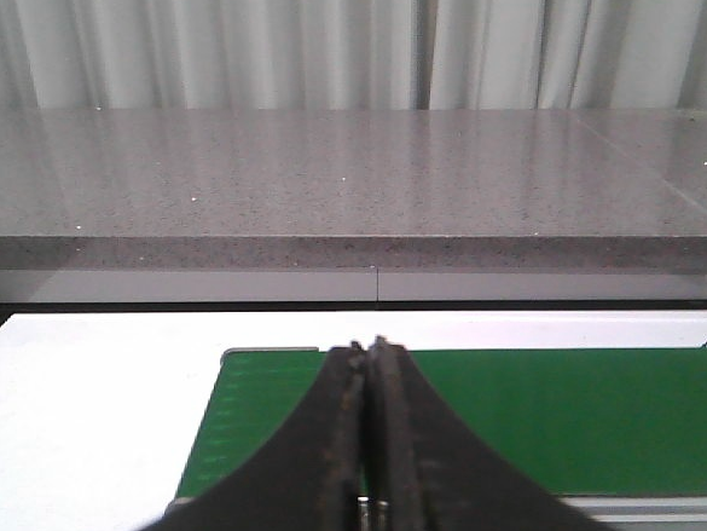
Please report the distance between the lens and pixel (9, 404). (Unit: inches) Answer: approx. 21.5 in
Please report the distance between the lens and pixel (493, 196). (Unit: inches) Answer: approx. 29.2 in
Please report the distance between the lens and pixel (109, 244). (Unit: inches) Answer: approx. 25.5 in
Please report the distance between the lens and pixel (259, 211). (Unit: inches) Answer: approx. 27.6 in
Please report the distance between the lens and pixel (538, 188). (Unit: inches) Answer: approx. 30.2 in
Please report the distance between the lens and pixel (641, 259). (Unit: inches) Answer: approx. 25.1 in
